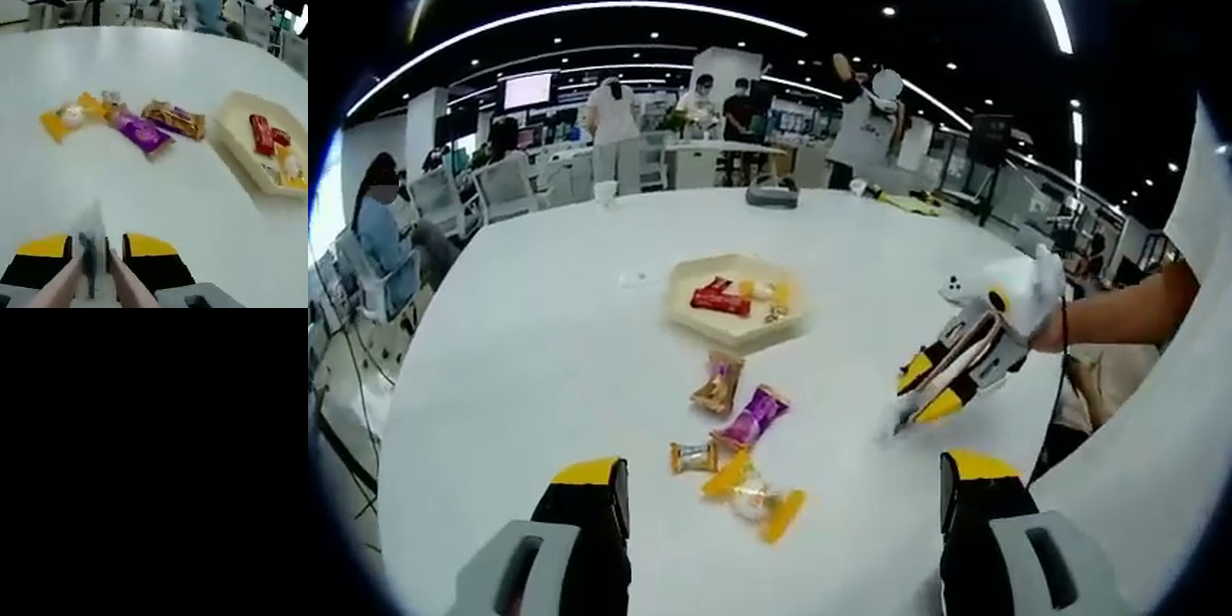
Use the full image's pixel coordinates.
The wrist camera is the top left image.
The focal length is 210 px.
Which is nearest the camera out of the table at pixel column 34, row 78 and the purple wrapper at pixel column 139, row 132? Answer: The purple wrapper.
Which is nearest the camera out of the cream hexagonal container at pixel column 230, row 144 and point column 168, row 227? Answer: Point column 168, row 227.
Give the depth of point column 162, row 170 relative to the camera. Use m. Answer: 0.221 meters.
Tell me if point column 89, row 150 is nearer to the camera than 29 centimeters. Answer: Yes.
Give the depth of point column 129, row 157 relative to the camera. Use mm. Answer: 224 millimeters.
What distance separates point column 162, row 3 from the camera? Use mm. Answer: 3885 millimeters.
